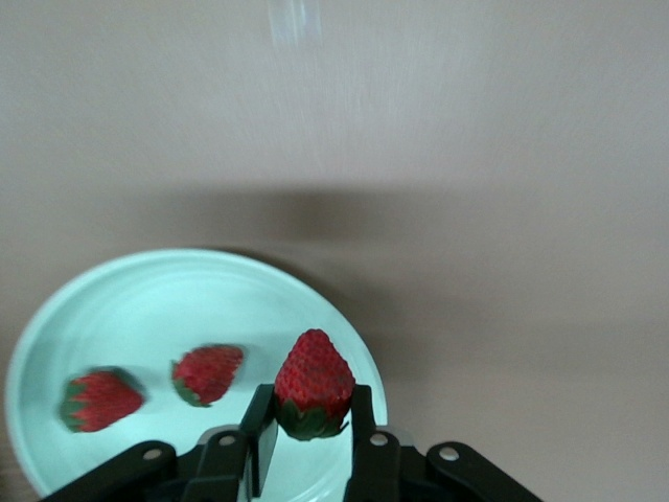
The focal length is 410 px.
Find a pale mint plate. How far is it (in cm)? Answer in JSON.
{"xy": [138, 311], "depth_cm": 21.7}
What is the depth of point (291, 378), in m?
0.146
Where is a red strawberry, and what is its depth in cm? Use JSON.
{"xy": [315, 382], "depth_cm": 14.4}
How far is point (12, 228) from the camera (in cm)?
21.1
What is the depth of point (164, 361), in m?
0.227
